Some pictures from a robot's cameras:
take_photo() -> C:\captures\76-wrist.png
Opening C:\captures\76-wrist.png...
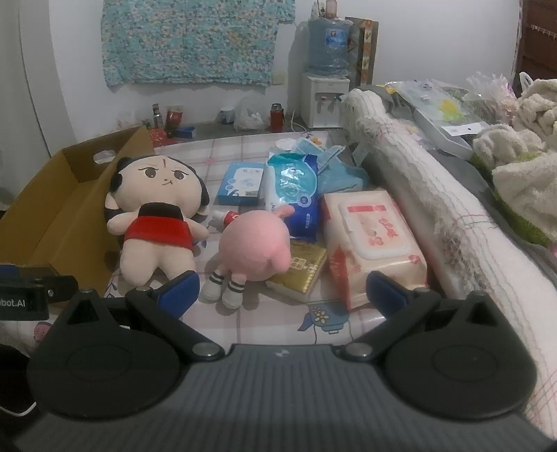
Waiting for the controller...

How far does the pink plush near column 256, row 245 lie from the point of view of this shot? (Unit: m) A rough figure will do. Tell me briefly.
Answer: Roughly 0.26 metres from the viewpoint.
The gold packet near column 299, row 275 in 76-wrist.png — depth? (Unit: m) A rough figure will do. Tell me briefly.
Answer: Estimated at 0.30 metres.
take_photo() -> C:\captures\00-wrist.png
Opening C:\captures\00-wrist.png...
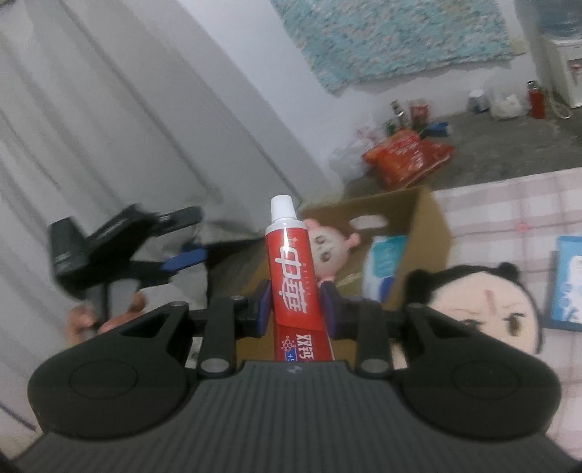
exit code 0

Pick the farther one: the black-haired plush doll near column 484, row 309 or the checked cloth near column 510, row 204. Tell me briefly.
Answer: the checked cloth
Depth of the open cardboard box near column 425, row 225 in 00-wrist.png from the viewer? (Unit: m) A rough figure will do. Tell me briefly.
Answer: 0.34 metres, roughly.
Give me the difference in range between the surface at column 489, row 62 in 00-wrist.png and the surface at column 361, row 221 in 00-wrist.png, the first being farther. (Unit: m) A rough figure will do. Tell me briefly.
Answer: The surface at column 489, row 62 in 00-wrist.png is farther by 0.47 metres.
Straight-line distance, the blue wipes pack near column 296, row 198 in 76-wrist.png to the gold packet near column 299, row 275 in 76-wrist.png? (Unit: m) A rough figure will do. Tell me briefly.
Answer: About 0.11 metres, straight-line.
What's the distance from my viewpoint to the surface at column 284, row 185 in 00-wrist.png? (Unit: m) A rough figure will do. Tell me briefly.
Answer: Looks like 1.70 metres.
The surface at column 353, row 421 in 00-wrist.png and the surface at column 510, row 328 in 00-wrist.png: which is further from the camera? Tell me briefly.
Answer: That's the surface at column 510, row 328 in 00-wrist.png.
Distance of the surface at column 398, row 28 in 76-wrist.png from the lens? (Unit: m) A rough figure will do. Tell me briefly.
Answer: Approximately 1.30 metres.
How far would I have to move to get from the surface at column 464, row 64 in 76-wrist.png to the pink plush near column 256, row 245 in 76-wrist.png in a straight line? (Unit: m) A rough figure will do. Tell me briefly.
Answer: That's roughly 2.38 metres.
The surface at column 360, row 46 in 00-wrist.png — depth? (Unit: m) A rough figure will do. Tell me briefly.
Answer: 1.22 metres or so.
